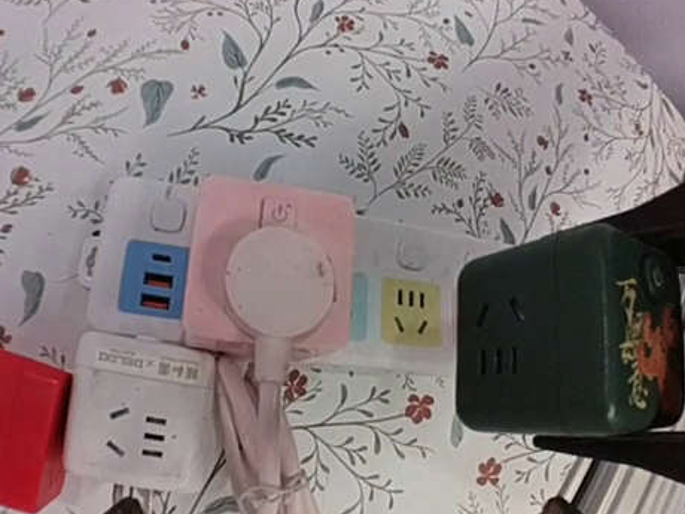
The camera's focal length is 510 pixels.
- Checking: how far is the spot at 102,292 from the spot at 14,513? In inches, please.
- 4.7in
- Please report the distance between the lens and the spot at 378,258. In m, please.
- The spot at 378,258 sits about 0.259m away.
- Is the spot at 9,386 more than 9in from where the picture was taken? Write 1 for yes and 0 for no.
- 0
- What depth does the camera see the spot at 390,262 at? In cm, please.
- The depth is 26.1cm.
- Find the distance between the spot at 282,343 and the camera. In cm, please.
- Maybe 15.6cm.
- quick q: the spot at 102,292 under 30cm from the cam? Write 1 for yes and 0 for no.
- 1
